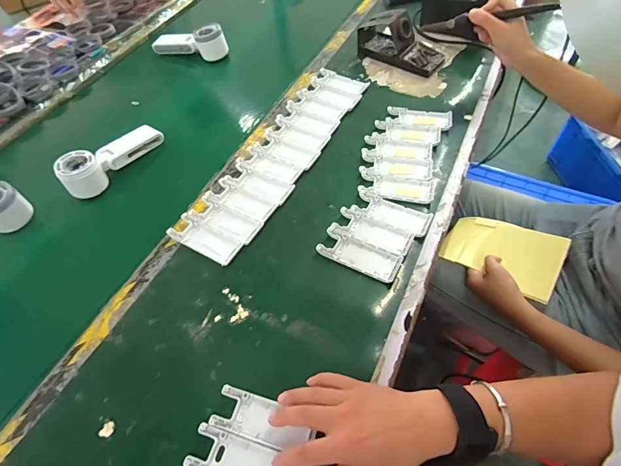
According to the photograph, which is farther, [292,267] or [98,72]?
[98,72]

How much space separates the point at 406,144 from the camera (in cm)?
58.0

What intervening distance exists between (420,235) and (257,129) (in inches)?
13.44

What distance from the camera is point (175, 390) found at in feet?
1.31

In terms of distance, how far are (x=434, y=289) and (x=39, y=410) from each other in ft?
1.80

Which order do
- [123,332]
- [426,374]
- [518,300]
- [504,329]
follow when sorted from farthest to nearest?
[426,374] > [504,329] > [518,300] > [123,332]

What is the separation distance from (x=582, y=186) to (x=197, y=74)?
154.6 cm

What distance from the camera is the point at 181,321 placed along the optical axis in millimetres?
444

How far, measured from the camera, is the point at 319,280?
460mm

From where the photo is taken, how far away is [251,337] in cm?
42.1

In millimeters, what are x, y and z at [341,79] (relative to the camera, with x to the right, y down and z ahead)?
(60, -294, 692)

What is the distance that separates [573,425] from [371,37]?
0.73m

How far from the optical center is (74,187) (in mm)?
556

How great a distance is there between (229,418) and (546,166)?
177.7 cm

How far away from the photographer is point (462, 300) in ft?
1.91

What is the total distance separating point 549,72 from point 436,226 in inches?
13.77

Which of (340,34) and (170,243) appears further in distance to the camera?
(340,34)

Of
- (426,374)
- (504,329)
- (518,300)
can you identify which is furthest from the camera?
(426,374)

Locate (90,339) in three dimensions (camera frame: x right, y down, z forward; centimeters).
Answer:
(-26.1, 12.6, 44.1)

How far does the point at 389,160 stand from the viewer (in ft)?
1.84

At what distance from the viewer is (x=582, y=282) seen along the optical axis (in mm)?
545

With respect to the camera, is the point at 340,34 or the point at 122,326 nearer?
the point at 122,326

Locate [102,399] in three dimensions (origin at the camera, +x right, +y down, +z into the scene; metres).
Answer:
(-0.223, 0.179, 0.397)
